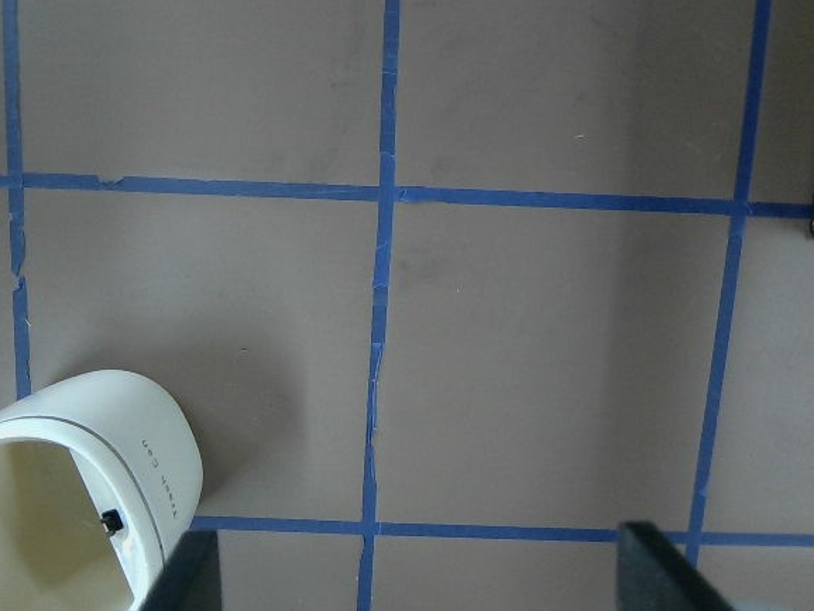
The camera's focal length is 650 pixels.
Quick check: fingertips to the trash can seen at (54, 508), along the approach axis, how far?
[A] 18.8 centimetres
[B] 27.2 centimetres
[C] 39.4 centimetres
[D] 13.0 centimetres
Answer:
B
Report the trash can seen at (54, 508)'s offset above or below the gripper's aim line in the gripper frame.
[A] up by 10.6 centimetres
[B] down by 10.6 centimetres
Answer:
B
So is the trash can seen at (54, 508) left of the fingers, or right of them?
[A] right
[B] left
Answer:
B
